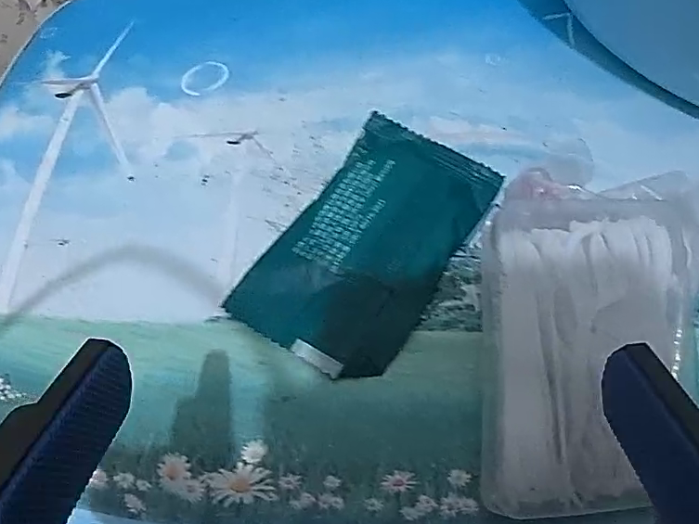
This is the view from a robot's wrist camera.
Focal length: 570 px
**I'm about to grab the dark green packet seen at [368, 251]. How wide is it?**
Something like 0.049 m.

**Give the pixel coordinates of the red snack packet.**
I can't see the red snack packet here.

